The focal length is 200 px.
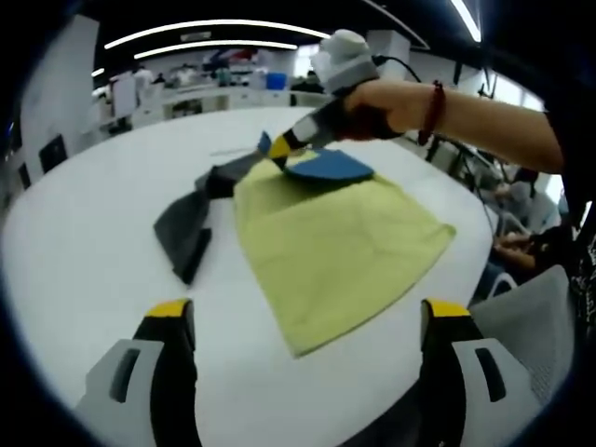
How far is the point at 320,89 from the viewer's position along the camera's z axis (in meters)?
2.460

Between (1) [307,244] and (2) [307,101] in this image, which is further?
(2) [307,101]

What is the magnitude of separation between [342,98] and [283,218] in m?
0.182

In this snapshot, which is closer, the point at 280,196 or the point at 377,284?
the point at 377,284

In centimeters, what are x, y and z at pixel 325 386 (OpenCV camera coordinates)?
(1.8, 14.8, 12.8)

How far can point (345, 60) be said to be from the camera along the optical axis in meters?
0.157

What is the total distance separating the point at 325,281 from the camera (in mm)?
218

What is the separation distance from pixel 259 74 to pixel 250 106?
0.767 m

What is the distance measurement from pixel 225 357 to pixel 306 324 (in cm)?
8.6

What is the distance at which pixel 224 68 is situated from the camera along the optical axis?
409.0cm

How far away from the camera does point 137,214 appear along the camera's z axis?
9.75 inches

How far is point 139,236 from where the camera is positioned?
217 mm

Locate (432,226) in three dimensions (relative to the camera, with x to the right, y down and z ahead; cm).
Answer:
(24.7, 1.6, 32.9)

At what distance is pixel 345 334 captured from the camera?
171 millimetres

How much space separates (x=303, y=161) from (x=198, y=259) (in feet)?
1.034

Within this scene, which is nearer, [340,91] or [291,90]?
[340,91]

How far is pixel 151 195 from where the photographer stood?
29.2cm

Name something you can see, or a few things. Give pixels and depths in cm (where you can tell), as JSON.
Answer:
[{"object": "dark grey sleeve", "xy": [187, 234], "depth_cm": 22.0}, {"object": "seated person", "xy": [521, 237]}, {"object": "white table", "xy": [84, 234]}, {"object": "grey chair", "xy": [532, 307]}]
